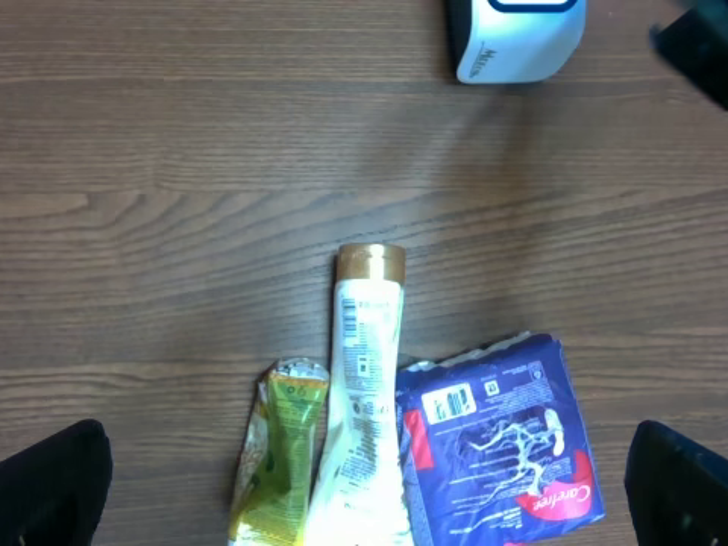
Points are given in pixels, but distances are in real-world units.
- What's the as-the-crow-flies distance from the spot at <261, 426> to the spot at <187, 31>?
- Approx. 31 centimetres
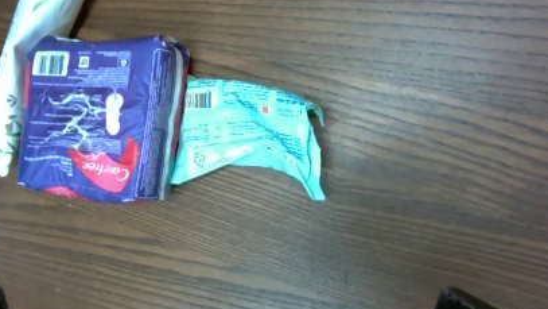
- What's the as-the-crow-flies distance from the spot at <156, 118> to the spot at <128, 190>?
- Approx. 6 centimetres
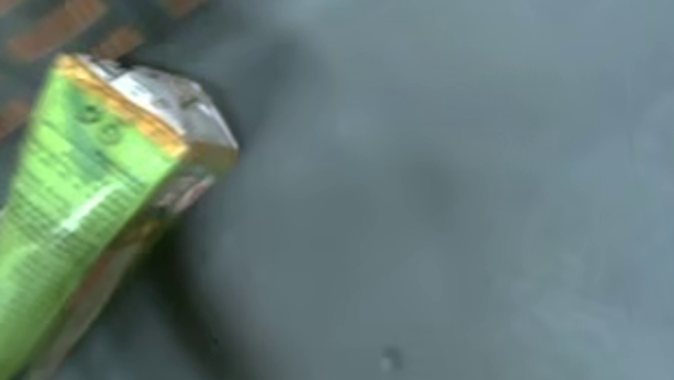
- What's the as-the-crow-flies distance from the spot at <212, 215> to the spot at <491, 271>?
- Approx. 8 centimetres
